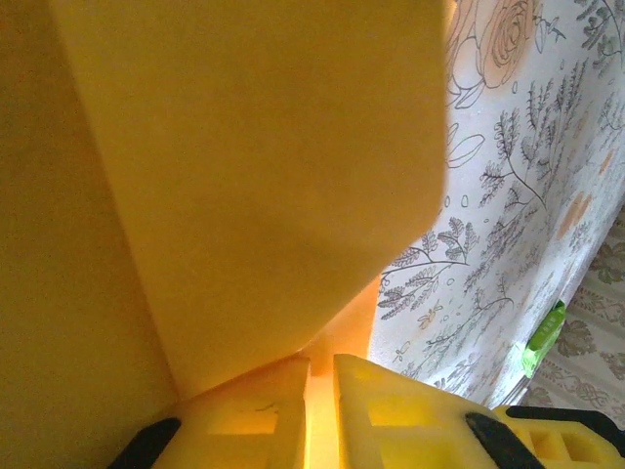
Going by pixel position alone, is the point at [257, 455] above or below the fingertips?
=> below
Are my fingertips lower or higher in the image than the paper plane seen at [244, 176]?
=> lower
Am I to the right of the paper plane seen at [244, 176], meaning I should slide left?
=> yep
